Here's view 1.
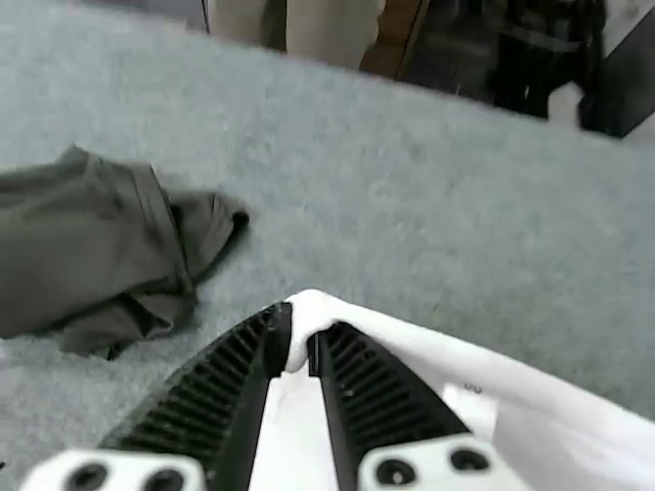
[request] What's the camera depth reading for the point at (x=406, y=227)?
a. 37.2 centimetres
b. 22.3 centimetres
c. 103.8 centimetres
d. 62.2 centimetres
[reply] a
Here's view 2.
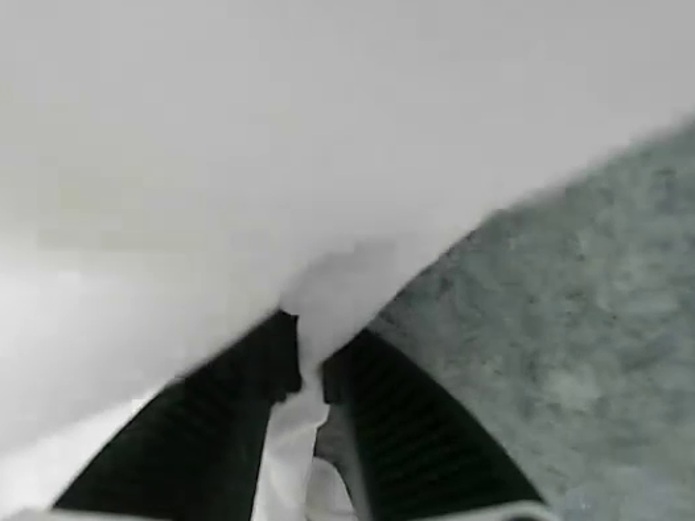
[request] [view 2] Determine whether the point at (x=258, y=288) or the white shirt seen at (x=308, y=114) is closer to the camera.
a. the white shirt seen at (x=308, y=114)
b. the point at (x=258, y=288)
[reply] a
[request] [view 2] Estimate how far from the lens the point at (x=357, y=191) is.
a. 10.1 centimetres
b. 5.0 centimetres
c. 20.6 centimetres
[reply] a
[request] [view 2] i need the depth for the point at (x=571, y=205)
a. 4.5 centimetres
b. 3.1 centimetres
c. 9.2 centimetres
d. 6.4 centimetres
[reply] c
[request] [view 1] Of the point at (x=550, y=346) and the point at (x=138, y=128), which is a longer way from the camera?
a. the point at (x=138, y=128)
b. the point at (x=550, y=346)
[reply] a
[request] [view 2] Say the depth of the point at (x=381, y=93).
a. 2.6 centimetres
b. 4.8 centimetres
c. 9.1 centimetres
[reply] c
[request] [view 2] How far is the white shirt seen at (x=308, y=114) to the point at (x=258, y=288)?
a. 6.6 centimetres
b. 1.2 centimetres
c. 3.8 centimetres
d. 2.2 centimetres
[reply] c
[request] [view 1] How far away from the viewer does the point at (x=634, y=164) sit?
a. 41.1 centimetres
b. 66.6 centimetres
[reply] a
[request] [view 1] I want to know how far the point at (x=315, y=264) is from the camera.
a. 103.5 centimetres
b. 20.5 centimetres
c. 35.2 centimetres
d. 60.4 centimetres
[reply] c
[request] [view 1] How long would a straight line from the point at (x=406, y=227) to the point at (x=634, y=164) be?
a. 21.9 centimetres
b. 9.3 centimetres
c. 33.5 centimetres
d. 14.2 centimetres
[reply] a
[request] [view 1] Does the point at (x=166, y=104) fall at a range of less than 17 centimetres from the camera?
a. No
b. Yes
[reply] a
